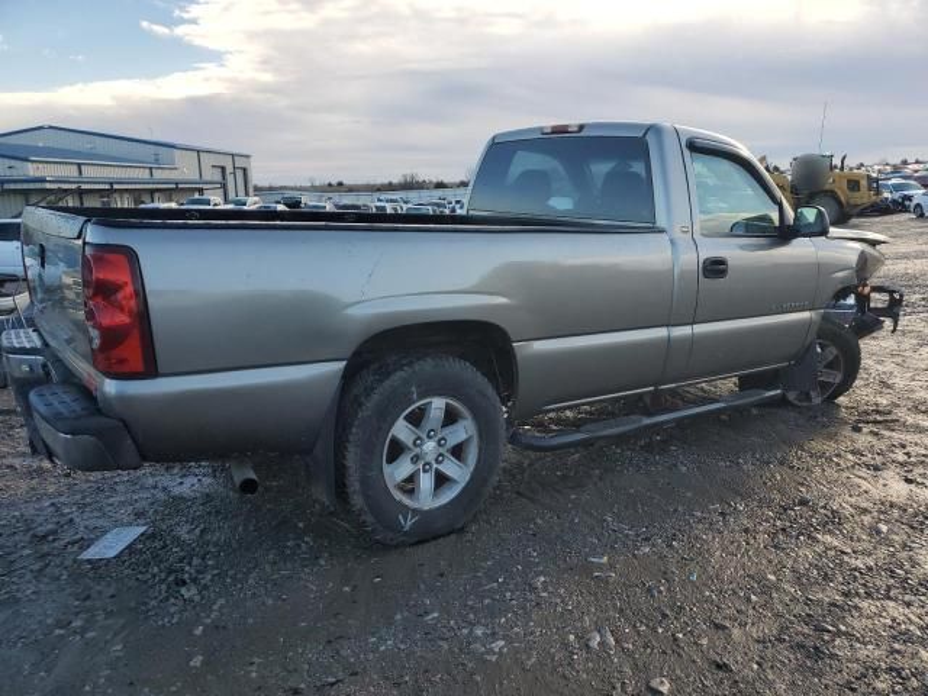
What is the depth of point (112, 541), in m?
3.704
